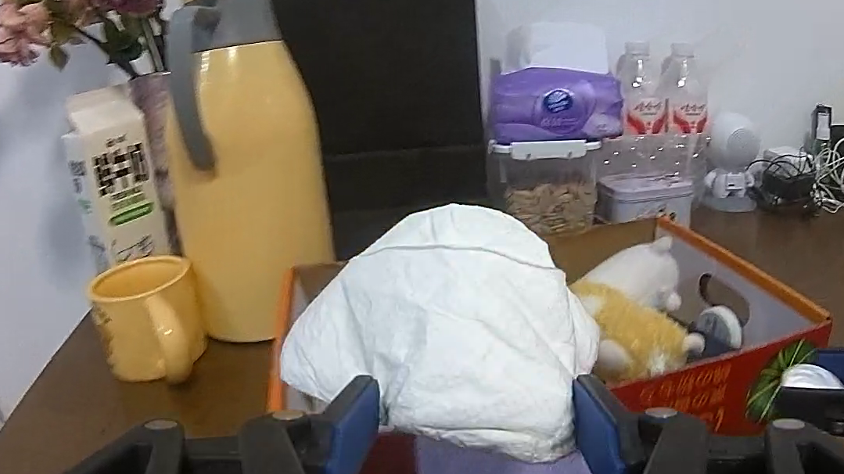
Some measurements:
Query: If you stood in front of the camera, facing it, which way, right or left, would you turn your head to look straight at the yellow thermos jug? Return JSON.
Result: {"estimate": "right"}
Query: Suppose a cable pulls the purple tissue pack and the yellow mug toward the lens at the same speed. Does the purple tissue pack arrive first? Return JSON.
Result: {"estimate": "no"}
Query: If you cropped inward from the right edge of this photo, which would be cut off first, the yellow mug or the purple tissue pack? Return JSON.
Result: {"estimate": "the purple tissue pack"}
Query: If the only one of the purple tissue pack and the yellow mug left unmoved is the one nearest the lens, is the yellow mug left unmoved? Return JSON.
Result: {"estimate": "yes"}
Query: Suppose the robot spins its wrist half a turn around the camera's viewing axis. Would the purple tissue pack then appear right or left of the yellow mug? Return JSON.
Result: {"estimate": "left"}
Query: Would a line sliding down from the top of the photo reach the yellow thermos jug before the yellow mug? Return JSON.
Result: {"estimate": "yes"}
